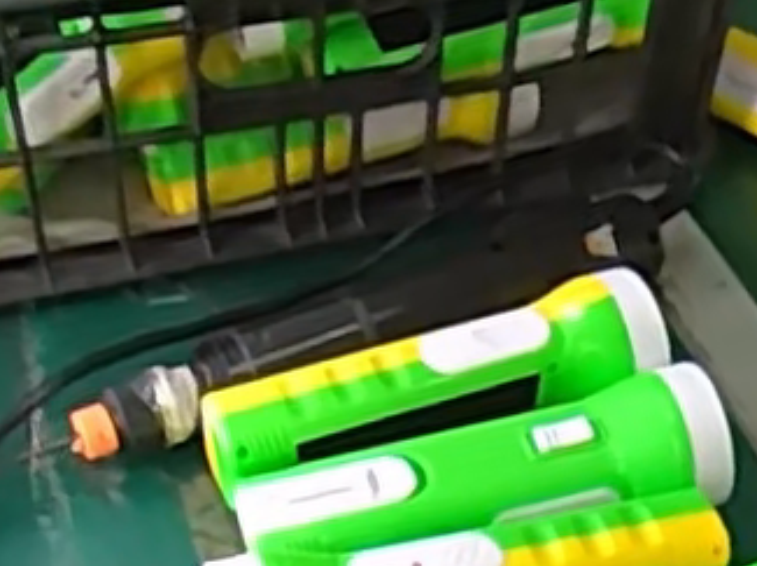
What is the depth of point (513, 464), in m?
0.48
